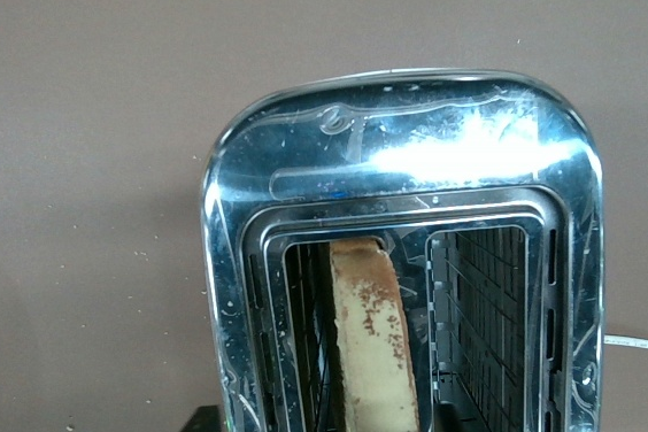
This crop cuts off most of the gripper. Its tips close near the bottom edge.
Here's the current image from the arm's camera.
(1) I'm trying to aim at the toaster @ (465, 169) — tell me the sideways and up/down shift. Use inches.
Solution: right: 1.9, then up: 3.6
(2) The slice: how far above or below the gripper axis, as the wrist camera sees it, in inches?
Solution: up: 1.0
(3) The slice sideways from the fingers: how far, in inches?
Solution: right: 0.7
